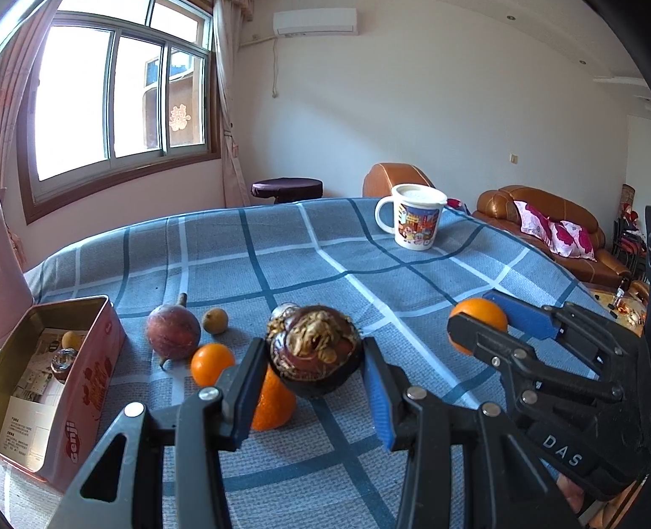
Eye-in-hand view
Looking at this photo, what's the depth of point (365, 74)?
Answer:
6.3 ft
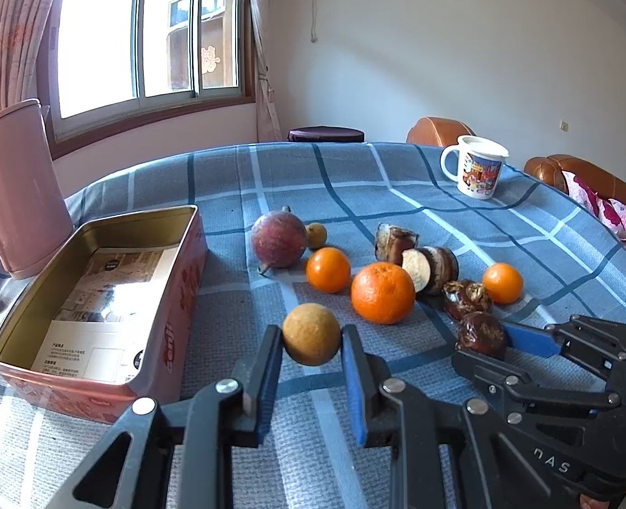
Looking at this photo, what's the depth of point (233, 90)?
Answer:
6.2 ft
